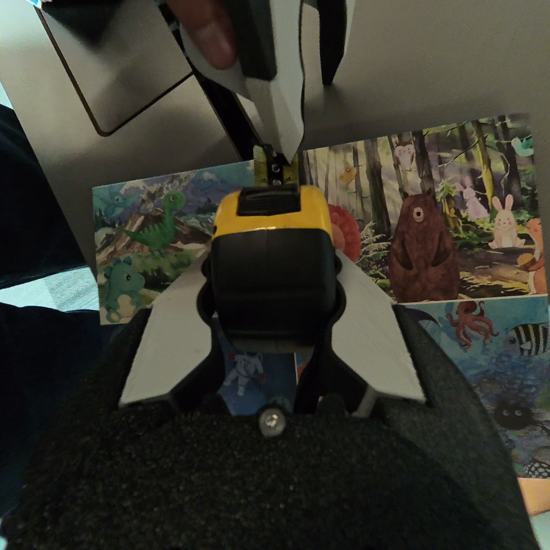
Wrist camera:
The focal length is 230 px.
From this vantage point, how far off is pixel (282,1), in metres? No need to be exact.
0.08
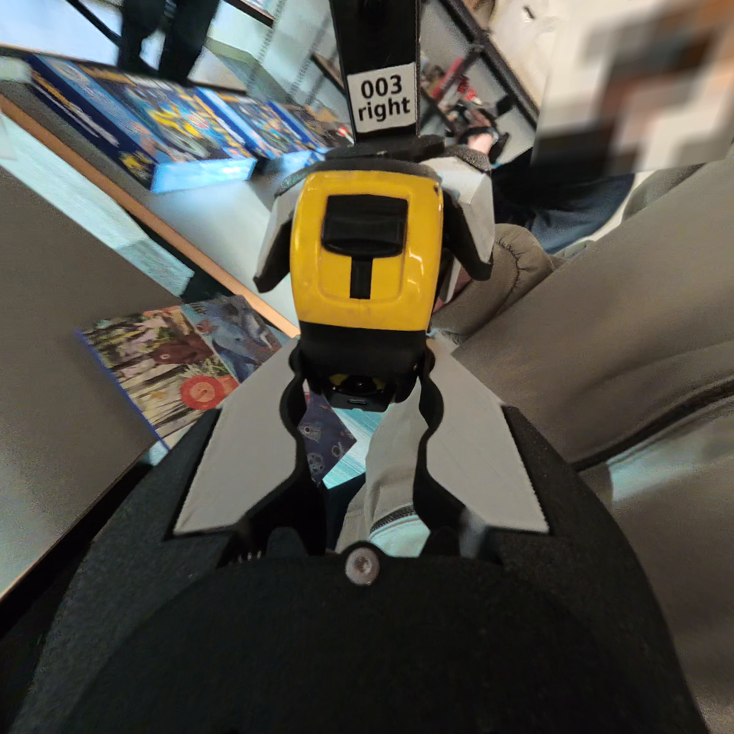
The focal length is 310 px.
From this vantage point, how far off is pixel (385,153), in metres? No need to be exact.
0.17
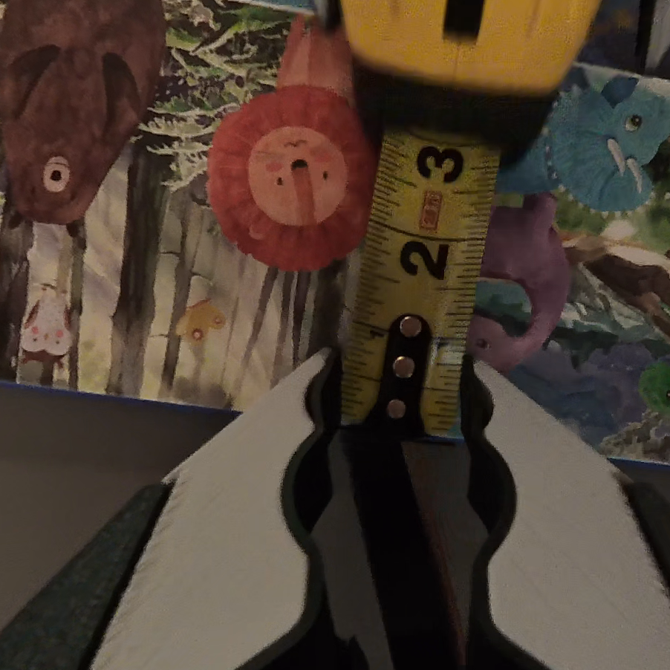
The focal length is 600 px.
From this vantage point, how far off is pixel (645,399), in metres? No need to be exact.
0.15
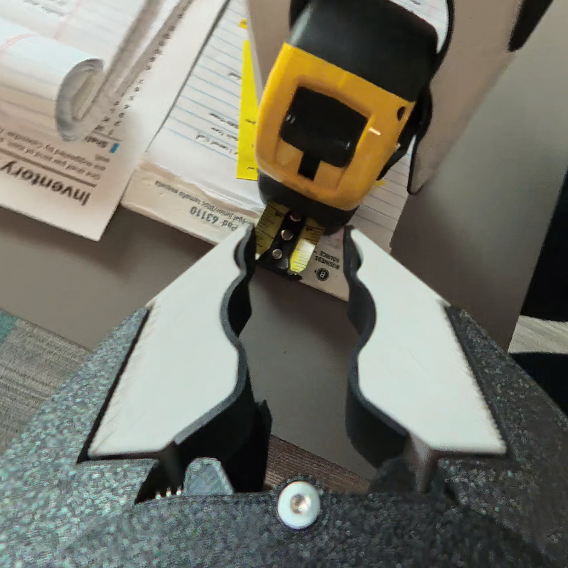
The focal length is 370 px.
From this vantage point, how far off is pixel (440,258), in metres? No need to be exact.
0.19
